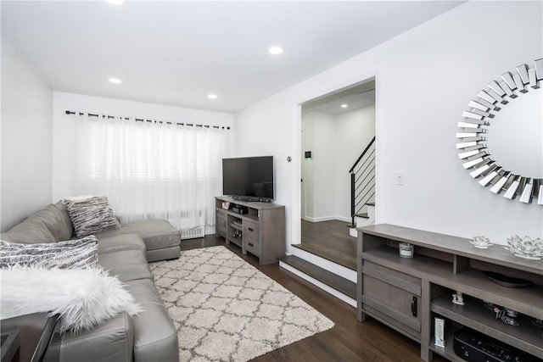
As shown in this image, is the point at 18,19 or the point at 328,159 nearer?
the point at 18,19

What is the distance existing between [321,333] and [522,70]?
2269 millimetres

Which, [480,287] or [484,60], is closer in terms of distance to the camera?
[480,287]

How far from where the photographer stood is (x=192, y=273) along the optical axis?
3180 mm

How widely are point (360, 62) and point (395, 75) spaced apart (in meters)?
0.47

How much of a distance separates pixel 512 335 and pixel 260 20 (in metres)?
2.63

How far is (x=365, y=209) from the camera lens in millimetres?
5309

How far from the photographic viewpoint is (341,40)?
2.39m

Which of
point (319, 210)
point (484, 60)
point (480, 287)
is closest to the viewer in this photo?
point (480, 287)

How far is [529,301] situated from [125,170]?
4860 mm

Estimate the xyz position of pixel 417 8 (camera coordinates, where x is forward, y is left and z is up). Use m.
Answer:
(1.93, -1.10, 1.30)

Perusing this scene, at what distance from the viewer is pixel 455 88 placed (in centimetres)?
194

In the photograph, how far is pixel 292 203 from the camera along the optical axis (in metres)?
3.66

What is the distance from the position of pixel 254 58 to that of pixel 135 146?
2.79m

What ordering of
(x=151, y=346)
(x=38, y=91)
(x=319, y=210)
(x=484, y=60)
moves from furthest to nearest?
(x=319, y=210)
(x=38, y=91)
(x=484, y=60)
(x=151, y=346)

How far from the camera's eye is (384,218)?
8.00 feet

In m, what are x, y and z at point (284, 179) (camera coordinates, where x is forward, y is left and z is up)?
(3.83, -0.20, 0.03)

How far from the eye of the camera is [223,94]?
403cm

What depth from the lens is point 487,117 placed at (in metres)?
1.78

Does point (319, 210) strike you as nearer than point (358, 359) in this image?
No

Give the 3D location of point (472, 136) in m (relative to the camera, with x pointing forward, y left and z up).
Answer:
(1.84, -1.44, 0.32)

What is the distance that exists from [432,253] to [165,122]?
175 inches

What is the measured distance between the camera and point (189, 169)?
487cm
